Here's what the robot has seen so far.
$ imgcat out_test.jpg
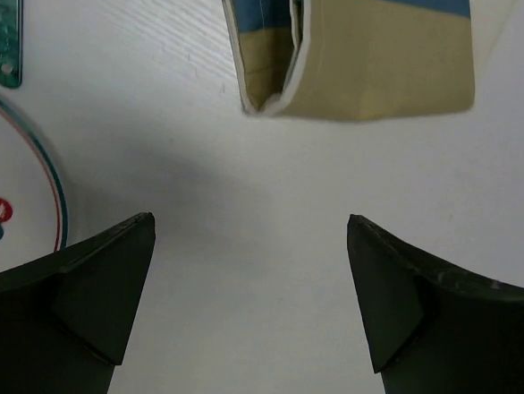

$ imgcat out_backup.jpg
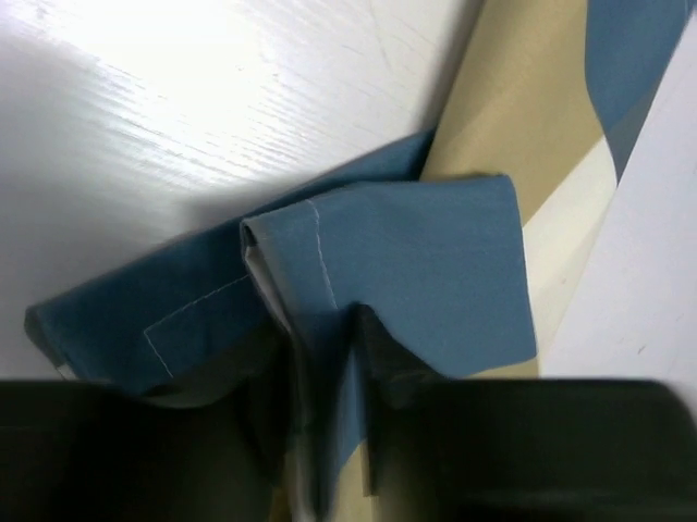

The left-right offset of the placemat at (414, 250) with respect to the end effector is 3.0 cm right.
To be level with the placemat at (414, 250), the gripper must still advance 1.3 cm.
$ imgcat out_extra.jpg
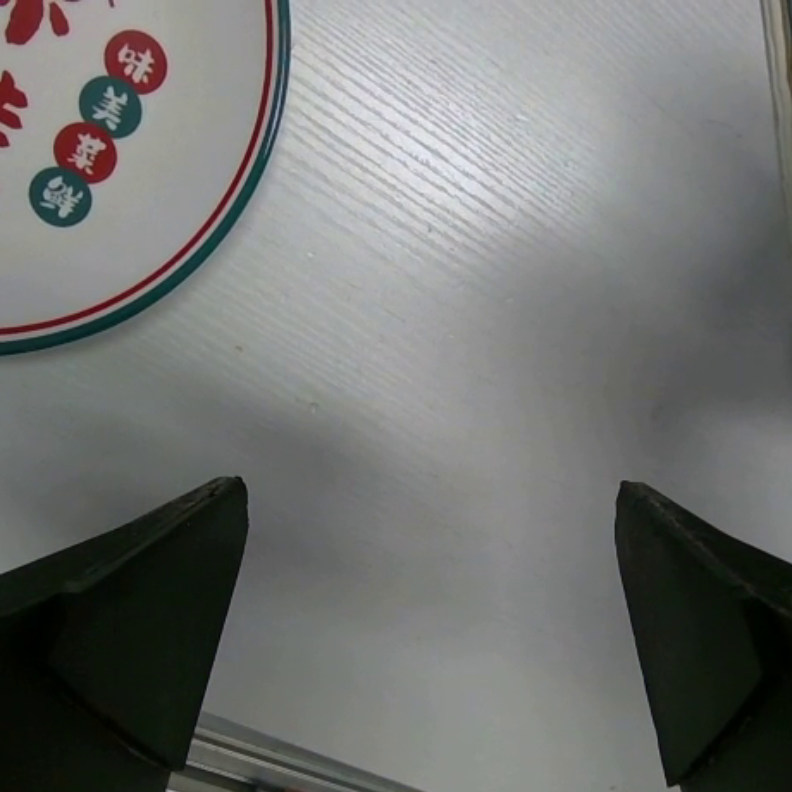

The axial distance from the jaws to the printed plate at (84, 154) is 12.2 cm.
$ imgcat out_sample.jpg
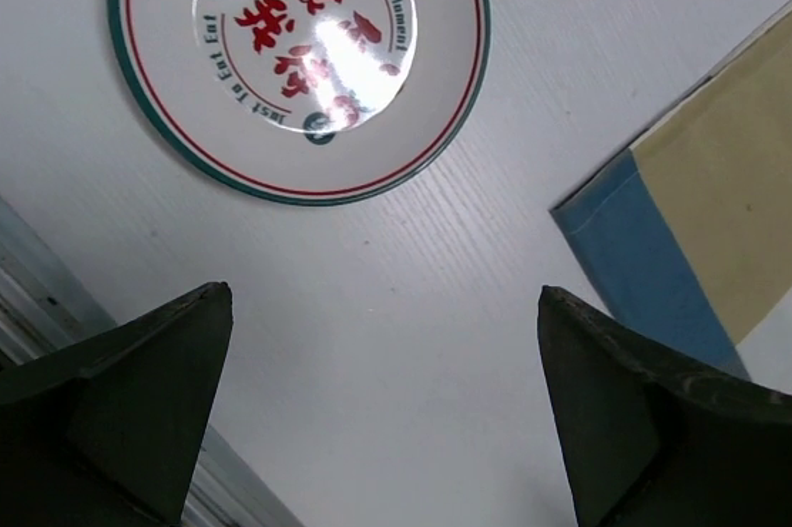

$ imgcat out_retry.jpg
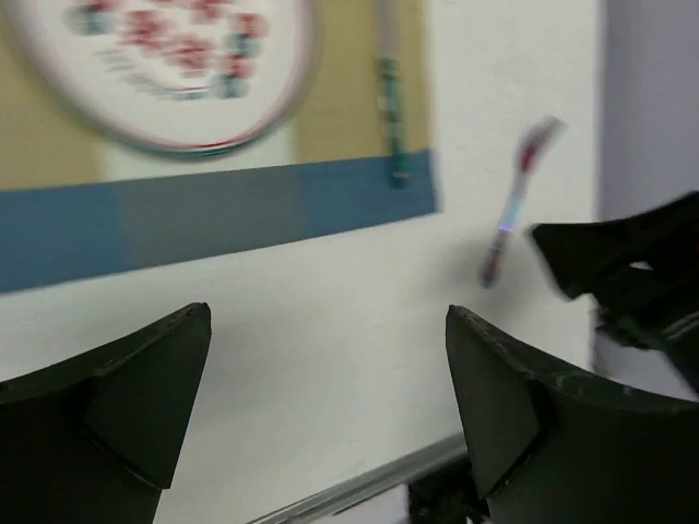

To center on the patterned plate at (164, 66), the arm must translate left.
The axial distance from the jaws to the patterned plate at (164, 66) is 22.1 cm.
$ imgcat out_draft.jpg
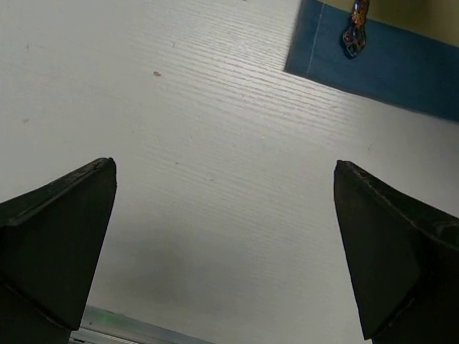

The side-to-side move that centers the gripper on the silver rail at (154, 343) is 6.6 cm left.
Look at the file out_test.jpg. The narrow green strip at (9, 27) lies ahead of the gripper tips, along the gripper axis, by 11.8 cm.
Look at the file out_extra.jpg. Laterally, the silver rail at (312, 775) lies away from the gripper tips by 5.5 cm left.
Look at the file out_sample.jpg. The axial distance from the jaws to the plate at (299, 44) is 19.9 cm.
